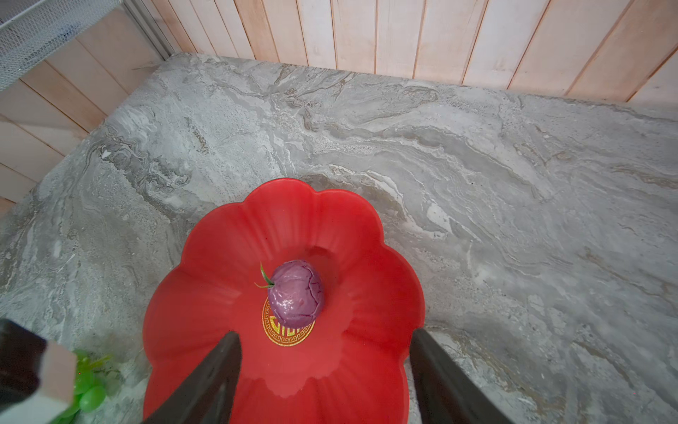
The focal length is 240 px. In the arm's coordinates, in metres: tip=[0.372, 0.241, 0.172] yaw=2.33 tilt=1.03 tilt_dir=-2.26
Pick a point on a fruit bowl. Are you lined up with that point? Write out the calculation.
Fruit bowl: at (326, 371)
Where the gripper would land if lowered straight down: (353, 354)
Gap right in the picture ≈ -0.027 m
Gap up in the picture ≈ -0.013 m
Picture right, in the arm's axes = (cos(yaw), sin(yaw)) = (cos(2.33), sin(2.33)) = (-0.688, 0.725)
Picture up, in the arm's axes = (-sin(yaw), cos(yaw)) = (-0.725, -0.688)
Move = gap right · picture right + gap up · picture up = -0.027 · (-0.688, 0.725) + (-0.013) · (-0.725, -0.688) = (0.028, -0.011) m
Goal = tip + move = (0.372, 0.241) + (0.028, -0.011) = (0.400, 0.230) m
Distance to move = √(0.028² + (-0.011)²) = 0.030 m
Lined up (within 0.02 m)? 0.030 ≥ 0.02, so no
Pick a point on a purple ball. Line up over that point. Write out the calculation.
Purple ball: at (295, 295)
Where the gripper would land if lowered straight down: (353, 354)
Gap right in the picture ≈ -0.044 m
Gap up in the picture ≈ 0.042 m
Picture right, in the arm's axes = (cos(yaw), sin(yaw)) = (cos(2.33), sin(2.33)) = (-0.688, 0.725)
Picture up, in the arm's axes = (-sin(yaw), cos(yaw)) = (-0.725, -0.688)
Move = gap right · picture right + gap up · picture up = -0.044 · (-0.688, 0.725) + 0.042 · (-0.725, -0.688) = (0.000, -0.061) m
Goal = tip + move = (0.372, 0.241) + (0.000, -0.061) = (0.372, 0.180) m
Distance to move = √(0.000² + (-0.061)²) = 0.061 m
Lined up to begin with (within 0.02 m)? 0.061 ≥ 0.02, so no
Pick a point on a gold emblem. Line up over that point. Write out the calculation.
Gold emblem: at (283, 336)
Where the gripper would land if lowered straight down: (353, 354)
Gap right in the picture ≈ -0.071 m
Gap up in the picture ≈ 0.017 m
Picture right, in the arm's axes = (cos(yaw), sin(yaw)) = (cos(2.33), sin(2.33)) = (-0.688, 0.725)
Picture up, in the arm's axes = (-sin(yaw), cos(yaw)) = (-0.725, -0.688)
Move = gap right · picture right + gap up · picture up = -0.071 · (-0.688, 0.725) + 0.017 · (-0.725, -0.688) = (0.037, -0.063) m
Goal = tip + move = (0.372, 0.241) + (0.037, -0.063) = (0.409, 0.178) m
Distance to move = √(0.037² + (-0.063)²) = 0.073 m
Lined up to begin with (within 0.02 m)? 0.073 ≥ 0.02, so no
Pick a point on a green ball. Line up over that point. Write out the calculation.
Green ball: at (93, 398)
Where the gripper would land if lowered straight down: (353, 354)
Gap right in the picture ≈ -0.257 m
Gap up in the picture ≈ -0.032 m
Picture right, in the arm's axes = (cos(yaw), sin(yaw)) = (cos(2.33), sin(2.33)) = (-0.688, 0.725)
Picture up, in the arm's axes = (-sin(yaw), cos(yaw)) = (-0.725, -0.688)
Move = gap right · picture right + gap up · picture up = -0.257 · (-0.688, 0.725) + (-0.032) · (-0.725, -0.688) = (0.200, -0.164) m
Goal = tip + move = (0.372, 0.241) + (0.200, -0.164) = (0.572, 0.077) m
Distance to move = √(0.200² + (-0.164)²) = 0.259 m
Lined up to begin with (within 0.02 m)? 0.259 ≥ 0.02, so no
